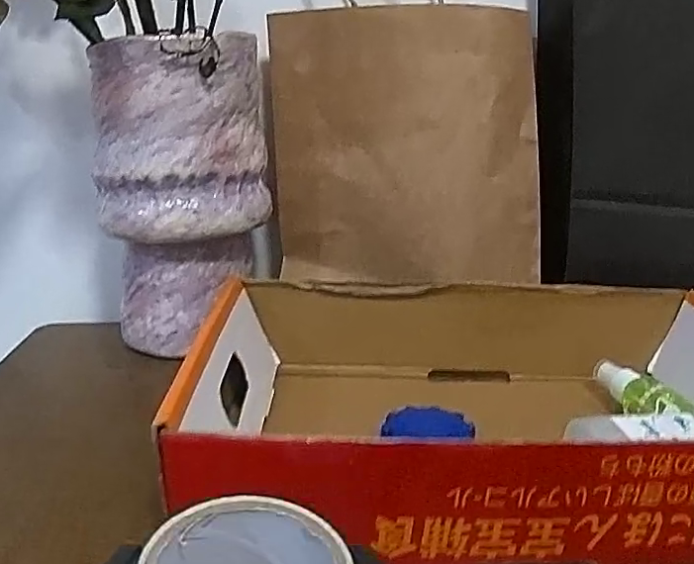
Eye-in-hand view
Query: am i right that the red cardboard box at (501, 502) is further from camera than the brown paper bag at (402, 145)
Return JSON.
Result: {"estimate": false}
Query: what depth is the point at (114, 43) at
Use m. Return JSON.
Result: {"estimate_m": 0.478}
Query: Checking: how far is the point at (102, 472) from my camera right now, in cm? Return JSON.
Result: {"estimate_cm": 38.6}
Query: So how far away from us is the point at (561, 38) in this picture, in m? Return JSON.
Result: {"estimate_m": 0.522}
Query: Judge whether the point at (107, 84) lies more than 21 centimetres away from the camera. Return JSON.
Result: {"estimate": true}
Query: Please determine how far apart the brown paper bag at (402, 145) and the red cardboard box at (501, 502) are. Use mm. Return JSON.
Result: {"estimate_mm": 329}
